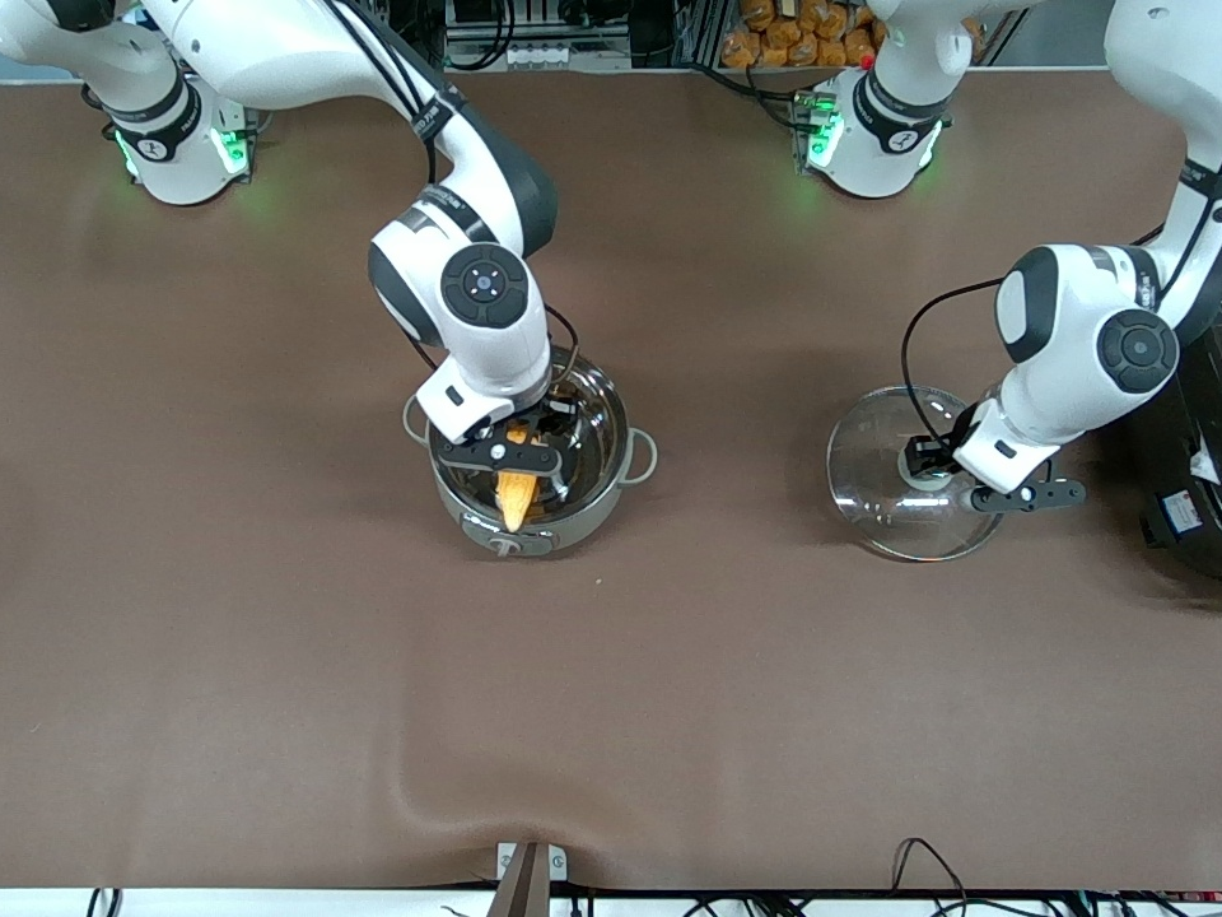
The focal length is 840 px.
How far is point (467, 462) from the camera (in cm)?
80.0
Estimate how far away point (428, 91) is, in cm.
68.6
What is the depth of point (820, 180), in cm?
127.5
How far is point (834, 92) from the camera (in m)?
1.231
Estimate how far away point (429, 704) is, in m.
1.018
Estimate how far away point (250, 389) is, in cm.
117.6
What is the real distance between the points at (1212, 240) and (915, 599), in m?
0.500
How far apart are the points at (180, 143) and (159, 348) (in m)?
0.290
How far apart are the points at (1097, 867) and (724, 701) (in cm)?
43.9
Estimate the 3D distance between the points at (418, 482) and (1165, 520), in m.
0.927
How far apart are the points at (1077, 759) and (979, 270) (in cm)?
66.7
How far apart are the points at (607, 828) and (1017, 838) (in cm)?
46.7
